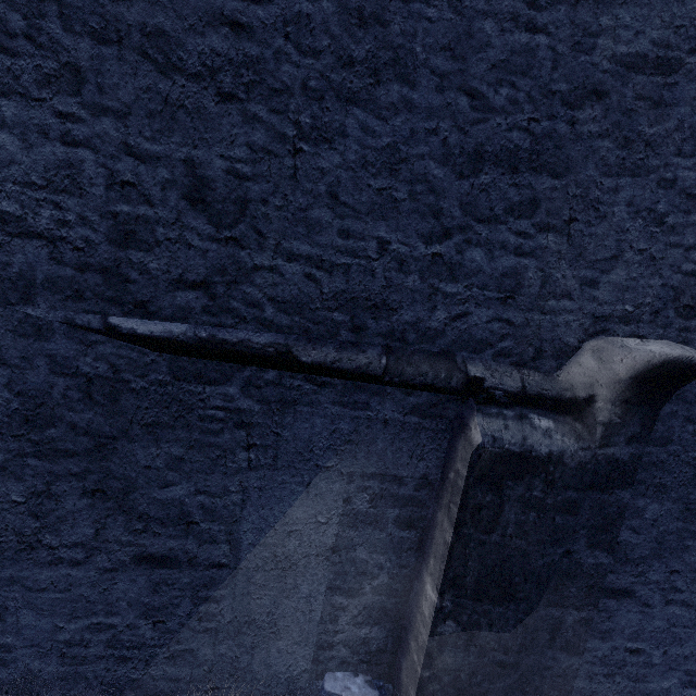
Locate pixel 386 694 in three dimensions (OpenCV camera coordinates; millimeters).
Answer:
(306, 2747, 2760)

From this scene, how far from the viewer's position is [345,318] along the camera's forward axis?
7.57 ft

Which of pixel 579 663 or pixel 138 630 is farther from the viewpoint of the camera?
pixel 579 663

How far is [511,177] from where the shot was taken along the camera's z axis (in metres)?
2.32

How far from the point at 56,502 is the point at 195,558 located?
0.94 metres

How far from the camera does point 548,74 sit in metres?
2.25

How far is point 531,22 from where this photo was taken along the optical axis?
219 centimetres

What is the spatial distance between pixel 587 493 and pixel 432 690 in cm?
181

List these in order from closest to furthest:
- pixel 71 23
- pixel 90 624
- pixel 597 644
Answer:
pixel 71 23
pixel 90 624
pixel 597 644

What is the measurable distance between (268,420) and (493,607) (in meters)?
2.04

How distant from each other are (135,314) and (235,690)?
284 cm

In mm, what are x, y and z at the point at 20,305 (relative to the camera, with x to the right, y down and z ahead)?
(-1865, -244, 1979)

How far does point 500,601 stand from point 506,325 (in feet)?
6.33

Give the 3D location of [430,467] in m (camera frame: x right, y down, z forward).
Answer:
(0.61, 0.88, 2.59)

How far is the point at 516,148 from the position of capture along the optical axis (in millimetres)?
2299

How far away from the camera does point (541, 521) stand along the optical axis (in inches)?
92.7

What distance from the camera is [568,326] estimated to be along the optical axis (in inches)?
98.0

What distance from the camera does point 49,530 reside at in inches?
86.5

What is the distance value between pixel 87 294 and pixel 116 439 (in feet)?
2.97

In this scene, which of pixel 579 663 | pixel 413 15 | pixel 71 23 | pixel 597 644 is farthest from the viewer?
pixel 597 644

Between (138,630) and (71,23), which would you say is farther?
(138,630)

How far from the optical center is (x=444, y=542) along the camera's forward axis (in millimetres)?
2441
